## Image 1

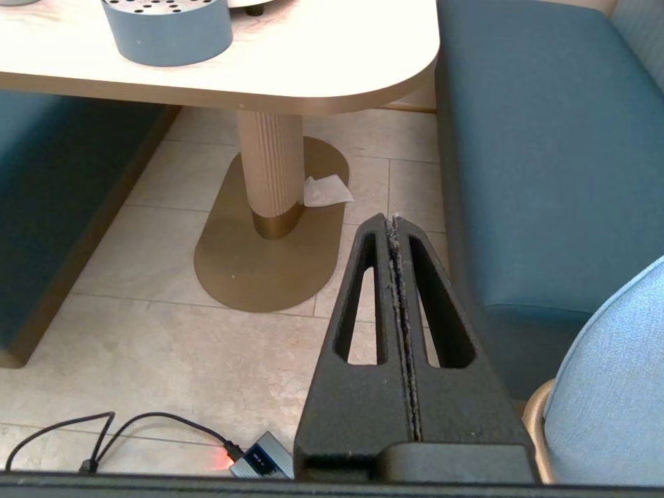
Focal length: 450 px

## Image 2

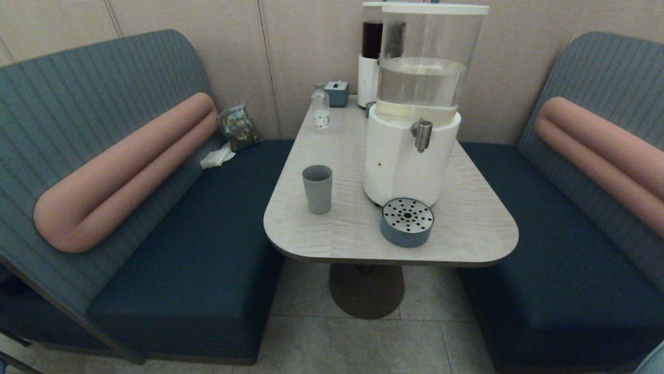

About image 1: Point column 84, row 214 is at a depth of 1123 mm.
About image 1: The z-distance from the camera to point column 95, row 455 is 865 mm.
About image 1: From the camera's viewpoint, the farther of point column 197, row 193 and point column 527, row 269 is point column 197, row 193.
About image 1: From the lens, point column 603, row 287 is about 646 mm away.
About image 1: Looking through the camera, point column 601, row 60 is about 1064 mm away.
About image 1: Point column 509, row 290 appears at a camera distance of 648 mm.
